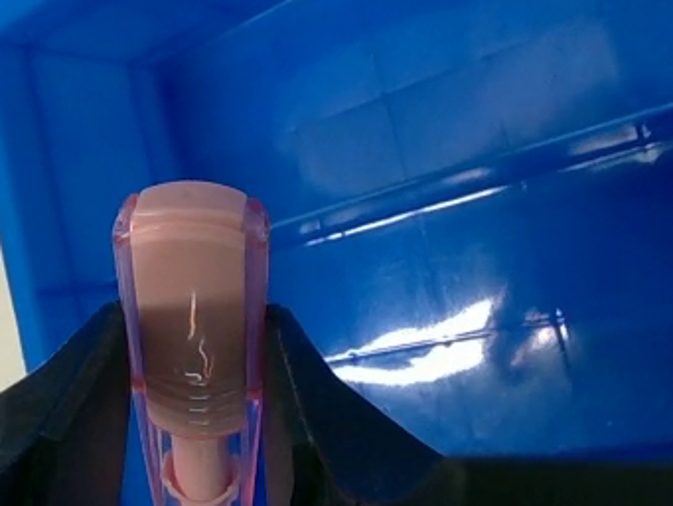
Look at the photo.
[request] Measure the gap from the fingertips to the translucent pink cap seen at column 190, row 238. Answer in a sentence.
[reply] It's 0.029 metres.
